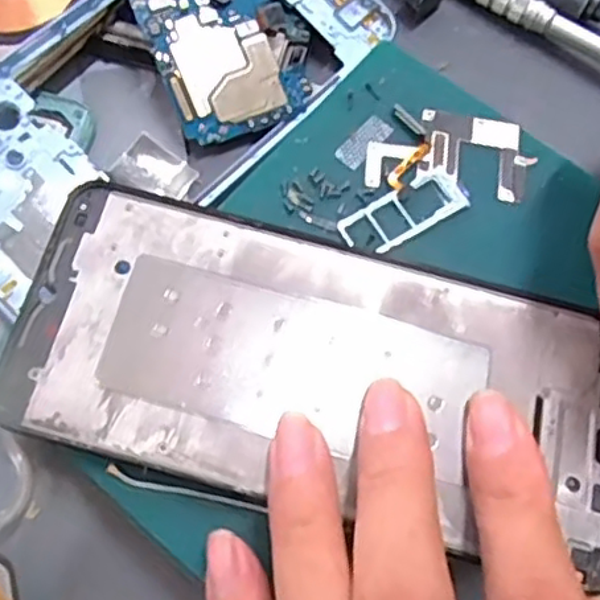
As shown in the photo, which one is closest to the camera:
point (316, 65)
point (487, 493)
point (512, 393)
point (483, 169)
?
point (487, 493)

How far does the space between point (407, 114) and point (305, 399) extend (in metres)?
0.10

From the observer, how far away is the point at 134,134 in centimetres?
24.4

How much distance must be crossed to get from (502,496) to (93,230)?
127 millimetres

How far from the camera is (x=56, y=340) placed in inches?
7.86

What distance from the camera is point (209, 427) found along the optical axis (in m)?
0.20

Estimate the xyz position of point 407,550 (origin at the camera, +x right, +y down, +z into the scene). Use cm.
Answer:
(2.2, 5.2, 16.4)

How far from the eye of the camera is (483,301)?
0.22 m

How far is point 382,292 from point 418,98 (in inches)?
2.84

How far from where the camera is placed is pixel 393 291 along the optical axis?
0.22 m

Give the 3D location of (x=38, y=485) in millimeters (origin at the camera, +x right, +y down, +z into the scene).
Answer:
(-71, 51, 206)

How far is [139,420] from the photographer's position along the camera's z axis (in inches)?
7.67

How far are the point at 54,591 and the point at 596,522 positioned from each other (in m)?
0.14

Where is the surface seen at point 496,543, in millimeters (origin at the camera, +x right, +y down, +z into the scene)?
(44, 55, 181)

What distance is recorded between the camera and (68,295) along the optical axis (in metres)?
0.20

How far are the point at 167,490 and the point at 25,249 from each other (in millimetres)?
84

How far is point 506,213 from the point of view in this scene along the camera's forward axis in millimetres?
236

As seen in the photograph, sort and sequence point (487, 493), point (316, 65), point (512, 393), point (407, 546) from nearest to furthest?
1. point (407, 546)
2. point (487, 493)
3. point (512, 393)
4. point (316, 65)

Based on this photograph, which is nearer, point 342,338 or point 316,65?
point 342,338

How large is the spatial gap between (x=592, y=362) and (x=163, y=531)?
0.12 m

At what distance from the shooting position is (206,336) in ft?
0.68

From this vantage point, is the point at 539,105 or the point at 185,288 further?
the point at 539,105
